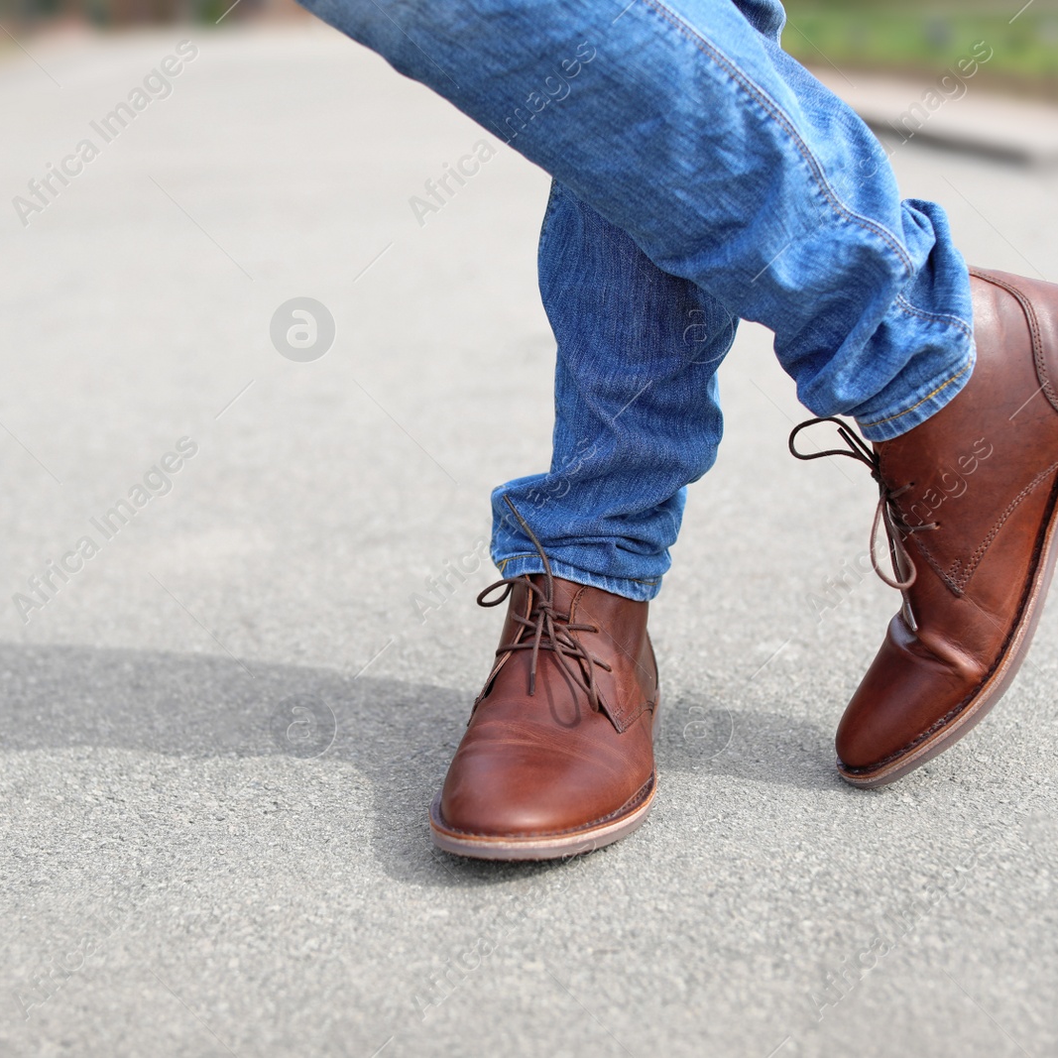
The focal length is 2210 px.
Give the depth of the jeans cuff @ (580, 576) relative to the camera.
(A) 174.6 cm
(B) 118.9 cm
B
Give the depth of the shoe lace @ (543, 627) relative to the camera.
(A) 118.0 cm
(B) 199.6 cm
A
